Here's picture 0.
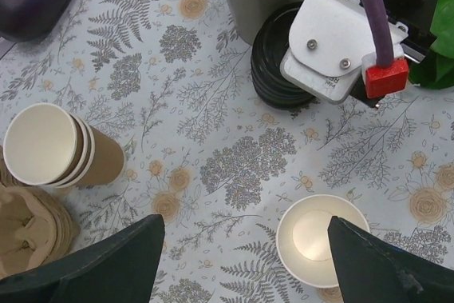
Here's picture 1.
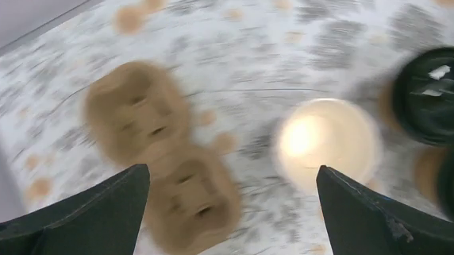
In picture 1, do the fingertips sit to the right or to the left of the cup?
left

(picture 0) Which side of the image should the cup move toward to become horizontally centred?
right

